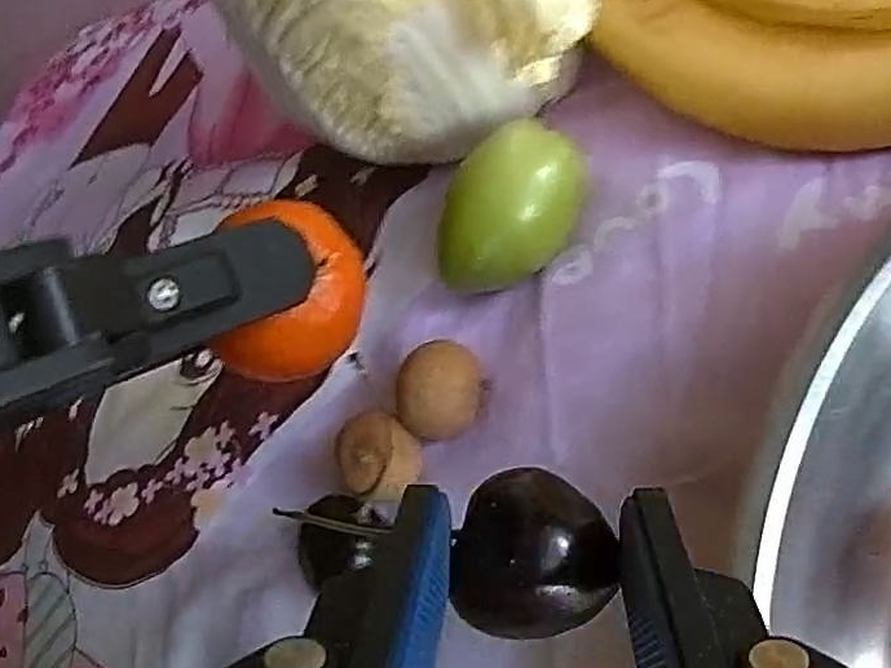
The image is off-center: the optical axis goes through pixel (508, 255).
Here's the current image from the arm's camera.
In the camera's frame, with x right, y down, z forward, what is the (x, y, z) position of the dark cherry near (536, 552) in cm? 0.2, 3.9, 11.7
